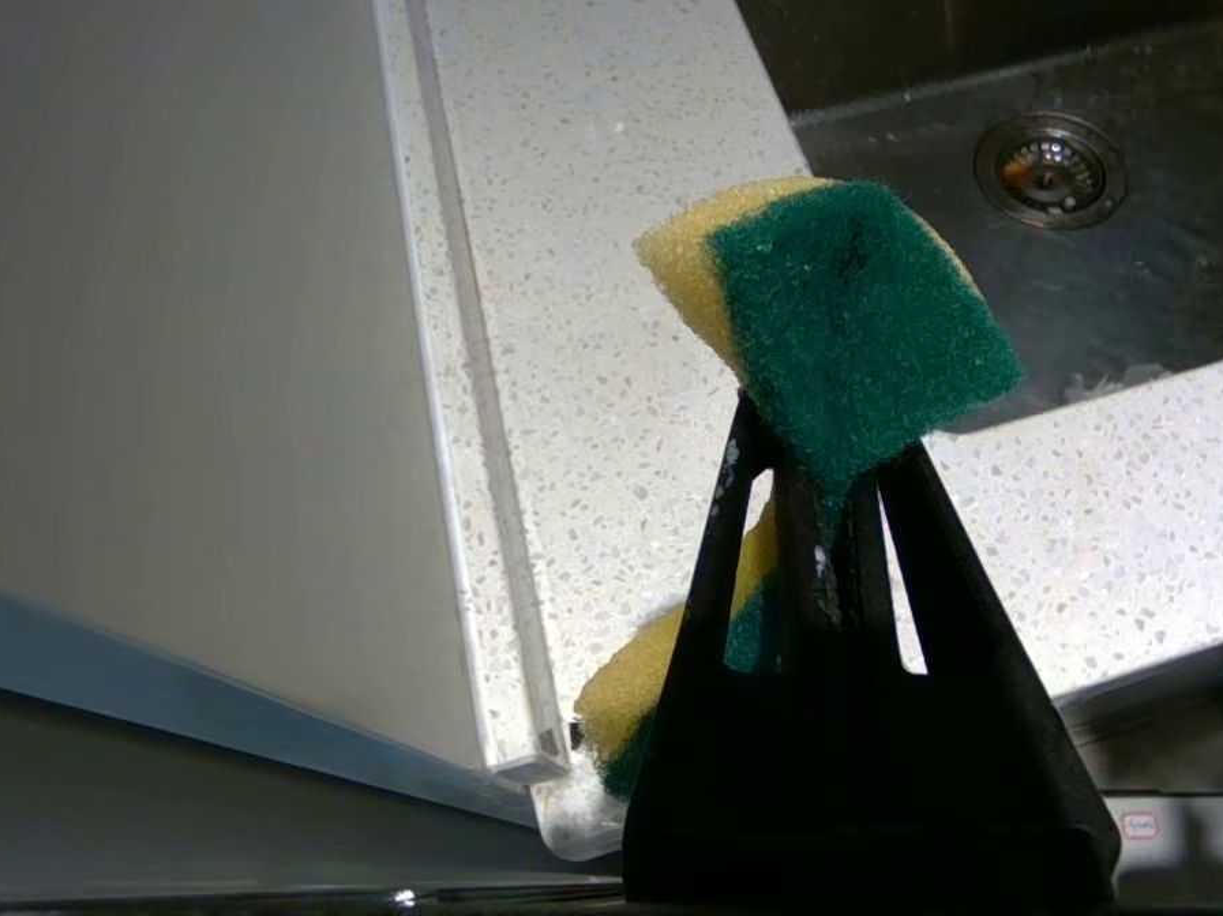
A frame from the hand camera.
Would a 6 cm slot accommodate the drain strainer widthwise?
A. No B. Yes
A
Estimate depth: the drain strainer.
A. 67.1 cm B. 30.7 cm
A
